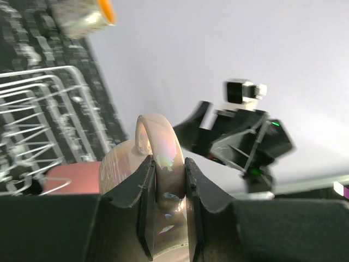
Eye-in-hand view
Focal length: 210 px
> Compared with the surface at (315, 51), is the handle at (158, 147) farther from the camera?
No
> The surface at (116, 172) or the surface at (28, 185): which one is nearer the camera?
The surface at (116, 172)
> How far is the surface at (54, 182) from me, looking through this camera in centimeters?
34.8 cm
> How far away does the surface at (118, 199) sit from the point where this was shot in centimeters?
7.4 cm
